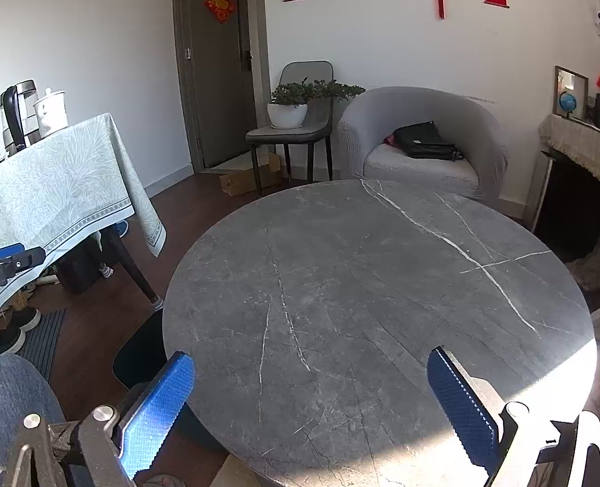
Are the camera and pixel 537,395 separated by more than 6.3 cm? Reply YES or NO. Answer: YES
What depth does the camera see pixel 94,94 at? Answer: 1.439 m
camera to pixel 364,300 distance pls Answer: 0.253 m
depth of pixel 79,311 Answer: 1.009 m
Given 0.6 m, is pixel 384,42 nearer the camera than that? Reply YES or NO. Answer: NO
